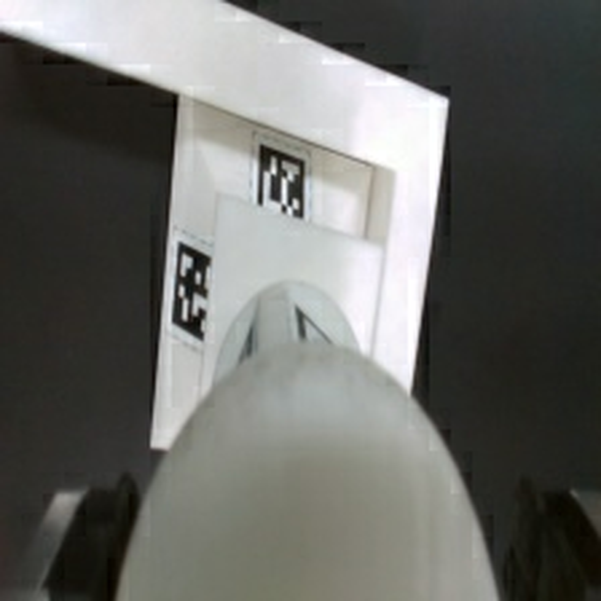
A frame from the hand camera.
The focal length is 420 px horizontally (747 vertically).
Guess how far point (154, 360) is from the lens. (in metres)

0.190

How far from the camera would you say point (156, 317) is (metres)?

0.188

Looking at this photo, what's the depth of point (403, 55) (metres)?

0.199

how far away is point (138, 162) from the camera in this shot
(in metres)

0.178

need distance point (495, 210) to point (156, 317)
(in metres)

0.169

